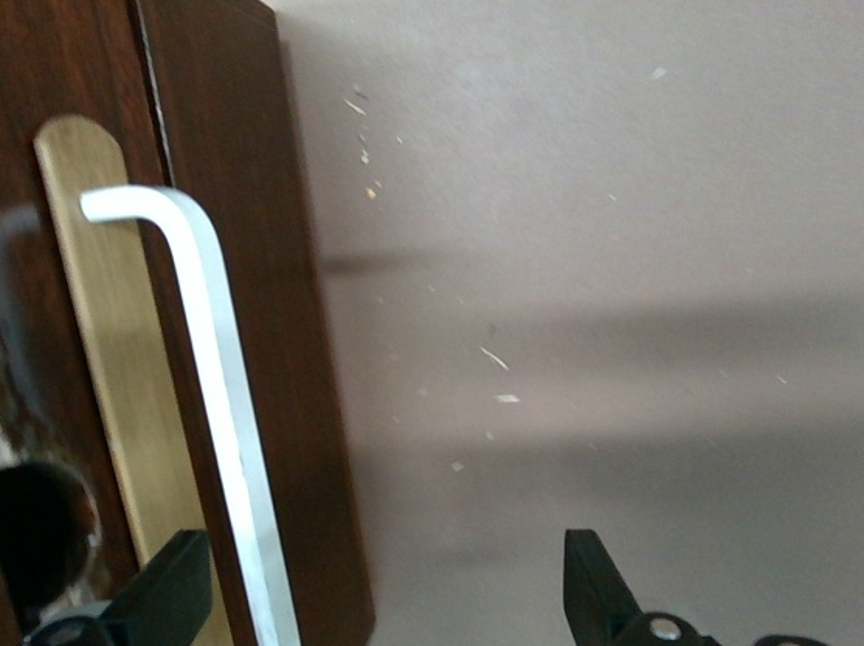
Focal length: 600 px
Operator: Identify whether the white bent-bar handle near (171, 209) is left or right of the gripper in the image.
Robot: left
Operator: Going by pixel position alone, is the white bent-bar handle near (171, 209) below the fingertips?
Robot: no
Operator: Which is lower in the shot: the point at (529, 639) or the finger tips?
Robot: the point at (529, 639)
